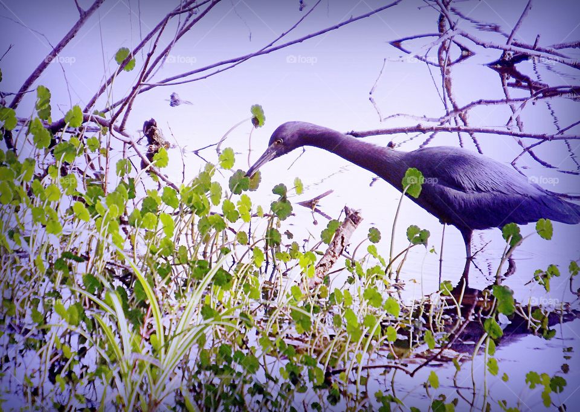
Question: 47mm: is the driftwood log seen at 336,245 wider than that? Return JSON.
Answer: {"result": false}

